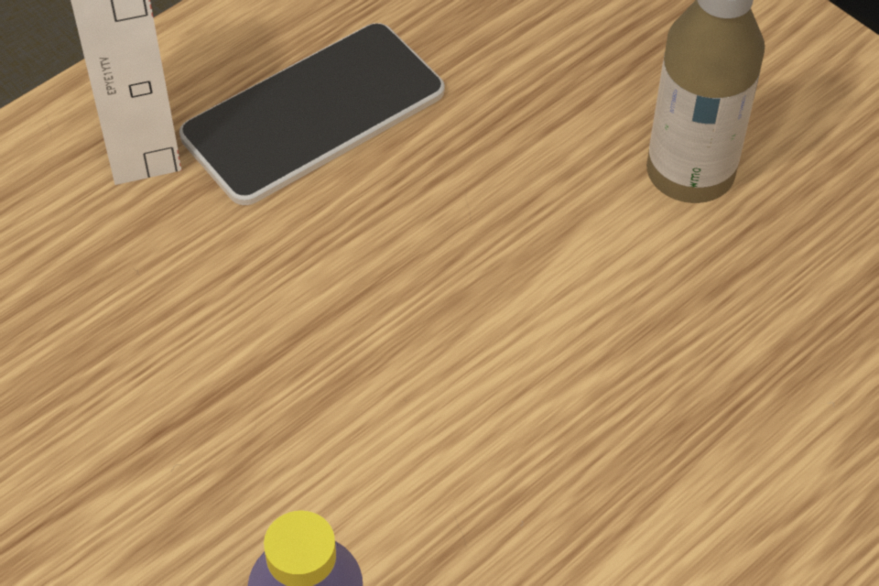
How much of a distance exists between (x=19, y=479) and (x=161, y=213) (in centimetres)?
18.7

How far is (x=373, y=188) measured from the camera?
3.289 ft

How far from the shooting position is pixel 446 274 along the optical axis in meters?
0.966

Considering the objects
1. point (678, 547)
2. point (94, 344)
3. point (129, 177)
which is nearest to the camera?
point (678, 547)

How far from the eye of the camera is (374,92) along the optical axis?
103.6 centimetres

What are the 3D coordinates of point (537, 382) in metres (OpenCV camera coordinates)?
(0.053, 0.049, 0.924)

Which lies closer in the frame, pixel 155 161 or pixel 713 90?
pixel 713 90

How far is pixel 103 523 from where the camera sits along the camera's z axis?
0.872m

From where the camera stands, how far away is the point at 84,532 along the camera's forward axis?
869mm

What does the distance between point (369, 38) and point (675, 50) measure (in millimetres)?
227

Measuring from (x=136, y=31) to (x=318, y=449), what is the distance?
245 mm

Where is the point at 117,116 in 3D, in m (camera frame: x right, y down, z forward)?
(-0.183, -0.100, 0.957)

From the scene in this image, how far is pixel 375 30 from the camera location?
1.067m

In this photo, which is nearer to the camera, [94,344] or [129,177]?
[94,344]

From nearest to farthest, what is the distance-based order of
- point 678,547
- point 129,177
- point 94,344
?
1. point 678,547
2. point 94,344
3. point 129,177

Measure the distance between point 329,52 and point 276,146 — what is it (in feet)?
0.271

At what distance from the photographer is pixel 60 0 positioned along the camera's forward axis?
2.214 meters

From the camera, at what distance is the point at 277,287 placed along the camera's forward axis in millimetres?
960

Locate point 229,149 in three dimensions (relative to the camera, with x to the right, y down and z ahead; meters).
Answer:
(-0.126, -0.086, 1.009)

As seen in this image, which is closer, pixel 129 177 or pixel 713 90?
pixel 713 90

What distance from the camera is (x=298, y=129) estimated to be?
101.8cm

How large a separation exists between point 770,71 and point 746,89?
0.465 ft

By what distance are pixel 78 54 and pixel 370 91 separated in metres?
1.211
